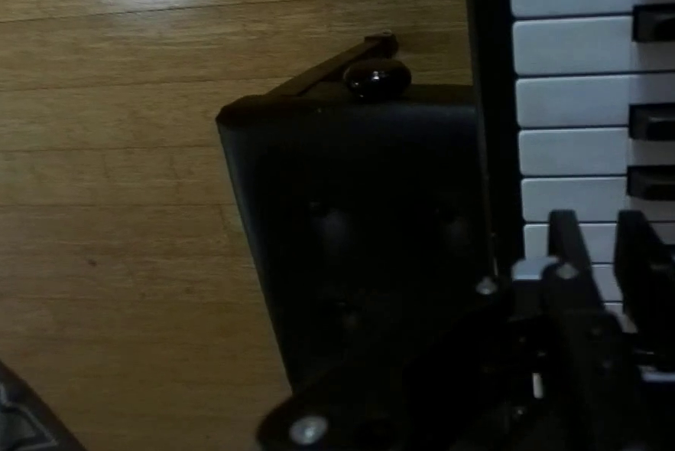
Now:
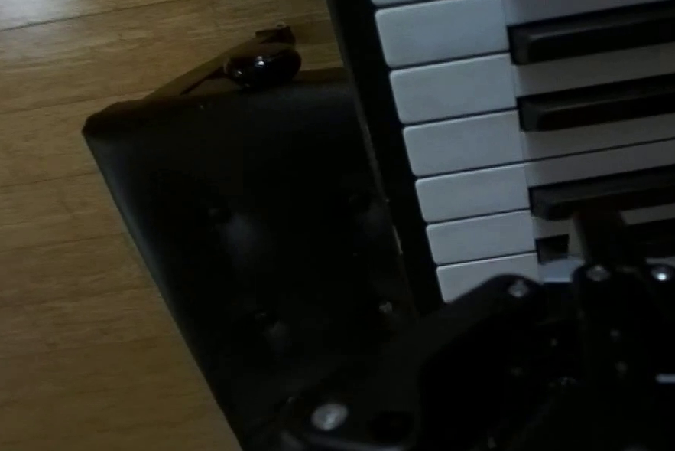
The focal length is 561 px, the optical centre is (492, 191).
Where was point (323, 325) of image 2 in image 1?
[394, 322]
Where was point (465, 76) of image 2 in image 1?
[584, 142]
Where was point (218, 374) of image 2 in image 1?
[293, 350]
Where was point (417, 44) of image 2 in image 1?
[547, 110]
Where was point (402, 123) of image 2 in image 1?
[521, 174]
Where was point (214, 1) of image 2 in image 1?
[331, 5]
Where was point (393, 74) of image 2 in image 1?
[521, 133]
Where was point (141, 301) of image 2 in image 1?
[224, 267]
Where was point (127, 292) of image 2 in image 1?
[213, 257]
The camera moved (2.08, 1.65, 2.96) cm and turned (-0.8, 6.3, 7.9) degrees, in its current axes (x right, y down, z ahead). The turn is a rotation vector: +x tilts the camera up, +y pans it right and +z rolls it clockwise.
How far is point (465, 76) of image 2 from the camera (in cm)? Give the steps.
In image 1: (584, 142)
Lens distortion: small
With the camera's turn undone = (584, 142) rotated by (0.8, -6.3, -7.9) degrees = (514, 127)
Shift in y = 127 - 76 = 51 px
Pixels from centre = 127 - 191 = -64 px
Depth = (focal length * move down - pixels from centre * move ahead) / shift = (561 * 1.65 - (-64) * 2.96) / 51 = (925.65 - (-189.44)) / 51 = 1115.09 / 51 = 21.9 cm
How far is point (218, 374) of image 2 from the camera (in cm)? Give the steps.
In image 1: (293, 350)
Lens distortion: small
With the camera's turn undone = (293, 350) rotated by (0.8, -6.3, -7.9) degrees = (246, 380)
Shift in x = 246 - 218 = 28 px
Pixels from centre = 246 - 492 = -246 px
Depth = (focal length * move right - pixels from centre * move ahead) / shift = (561 * 2.08 - (-246) * 2.96) / 28 = (1166.88 - (-728.16)) / 28 = 1895.04 / 28 = 67.7 cm
